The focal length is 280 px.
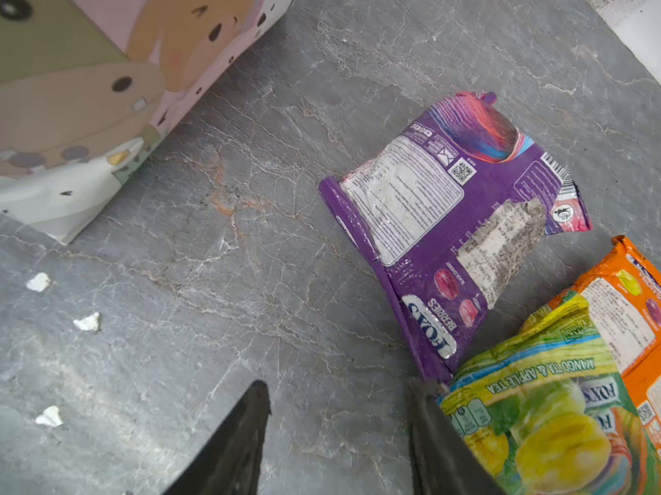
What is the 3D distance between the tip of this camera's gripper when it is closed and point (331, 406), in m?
0.079

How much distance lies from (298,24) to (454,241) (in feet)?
0.590

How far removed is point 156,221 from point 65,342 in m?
0.068

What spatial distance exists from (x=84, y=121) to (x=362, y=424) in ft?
0.601

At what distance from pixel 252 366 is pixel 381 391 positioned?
3.09 inches

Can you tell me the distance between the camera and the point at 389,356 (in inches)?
7.01

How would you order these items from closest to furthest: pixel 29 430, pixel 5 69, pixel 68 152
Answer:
pixel 5 69
pixel 68 152
pixel 29 430

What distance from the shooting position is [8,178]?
0.092 meters

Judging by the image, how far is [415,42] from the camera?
22.2cm

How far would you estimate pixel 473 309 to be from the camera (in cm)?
16.5

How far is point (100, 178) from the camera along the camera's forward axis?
0.116 m

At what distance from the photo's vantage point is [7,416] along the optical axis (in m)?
0.132

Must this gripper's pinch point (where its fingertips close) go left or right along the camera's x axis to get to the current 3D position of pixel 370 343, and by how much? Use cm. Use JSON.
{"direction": "right", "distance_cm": 2.5}

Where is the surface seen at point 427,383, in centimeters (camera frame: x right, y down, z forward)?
(5.8, 7.6, 17.0)

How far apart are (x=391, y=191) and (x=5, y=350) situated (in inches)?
8.04

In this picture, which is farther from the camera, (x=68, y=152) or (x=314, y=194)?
(x=314, y=194)

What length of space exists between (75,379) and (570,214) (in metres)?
0.294

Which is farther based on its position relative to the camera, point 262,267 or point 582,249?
point 582,249

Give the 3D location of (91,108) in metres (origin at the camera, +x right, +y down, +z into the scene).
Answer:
(-0.072, -0.039, 0.084)

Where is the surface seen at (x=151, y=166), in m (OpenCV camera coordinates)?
(-0.103, -0.044, 0.161)

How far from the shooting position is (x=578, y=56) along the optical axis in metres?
0.270

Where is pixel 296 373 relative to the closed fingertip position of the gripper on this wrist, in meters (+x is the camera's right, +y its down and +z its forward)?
(-0.020, 0.020, 0.067)

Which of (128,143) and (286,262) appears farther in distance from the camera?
(286,262)

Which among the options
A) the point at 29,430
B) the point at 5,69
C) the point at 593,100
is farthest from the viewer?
the point at 593,100

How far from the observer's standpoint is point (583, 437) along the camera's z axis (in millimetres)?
150

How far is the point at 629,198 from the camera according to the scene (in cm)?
25.4

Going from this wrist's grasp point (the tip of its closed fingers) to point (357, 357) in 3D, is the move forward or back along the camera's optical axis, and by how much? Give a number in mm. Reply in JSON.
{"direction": "forward", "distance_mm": 77}
